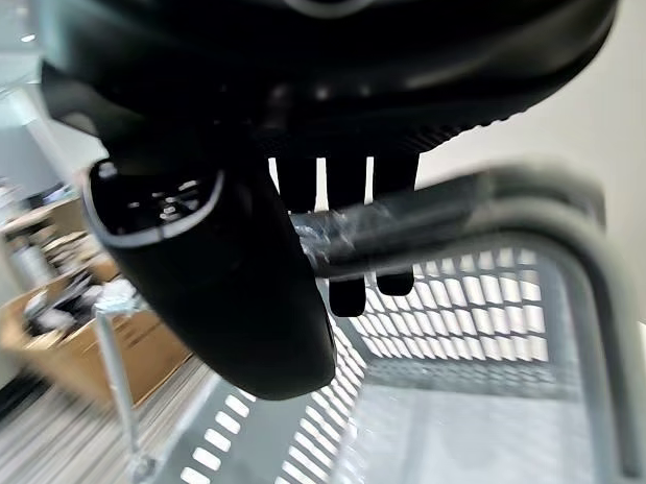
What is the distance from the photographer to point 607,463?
86 millimetres

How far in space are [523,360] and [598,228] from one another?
0.283 metres

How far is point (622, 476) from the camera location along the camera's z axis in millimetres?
84

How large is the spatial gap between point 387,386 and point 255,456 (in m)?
0.173

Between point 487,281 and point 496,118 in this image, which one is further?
point 487,281

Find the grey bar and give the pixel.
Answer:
[448, 216]

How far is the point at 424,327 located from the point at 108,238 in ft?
1.046

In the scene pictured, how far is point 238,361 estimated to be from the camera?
0.068 metres

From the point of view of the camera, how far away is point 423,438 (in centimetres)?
30.4

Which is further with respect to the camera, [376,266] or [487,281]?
[487,281]

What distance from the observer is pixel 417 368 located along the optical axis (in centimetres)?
35.2

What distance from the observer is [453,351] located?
32.9 cm

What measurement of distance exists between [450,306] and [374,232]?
0.792 feet

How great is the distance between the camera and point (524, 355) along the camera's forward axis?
0.977ft

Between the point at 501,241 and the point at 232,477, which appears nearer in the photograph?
the point at 501,241

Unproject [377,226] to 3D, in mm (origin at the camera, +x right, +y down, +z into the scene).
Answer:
(15, -4, 86)

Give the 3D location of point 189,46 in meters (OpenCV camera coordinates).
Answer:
(-0.019, -0.028, 0.047)

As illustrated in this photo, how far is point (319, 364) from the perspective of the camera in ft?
0.254
